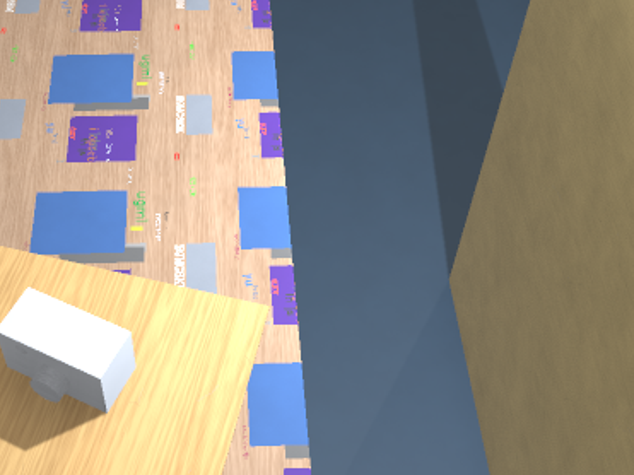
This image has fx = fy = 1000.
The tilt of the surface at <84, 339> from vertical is 90 degrees.
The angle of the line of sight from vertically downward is 37 degrees.
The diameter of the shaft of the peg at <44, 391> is 1 in.
